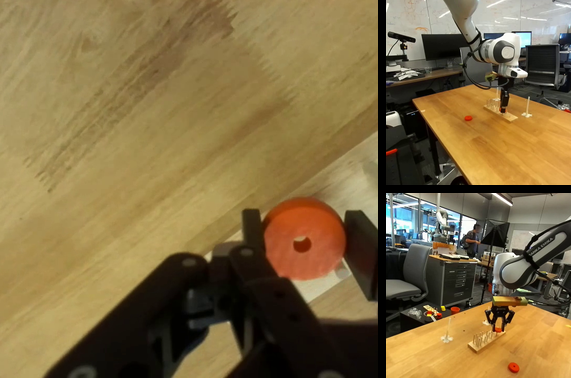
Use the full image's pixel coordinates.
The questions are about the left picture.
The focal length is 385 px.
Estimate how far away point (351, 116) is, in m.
0.193
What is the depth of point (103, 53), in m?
0.193
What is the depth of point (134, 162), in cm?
20.4
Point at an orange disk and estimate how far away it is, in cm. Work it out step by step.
Position in the image: (305, 229)
Opposite edges: (303, 197), (306, 280)
Span in pixels = √((306 − 303)² + (280 − 197)²) = 83 px
Physical span ≈ 3.5 cm
Depth = focal length × physical span / span in pixels = 385 × 3.5 / 83 = 16.2 cm
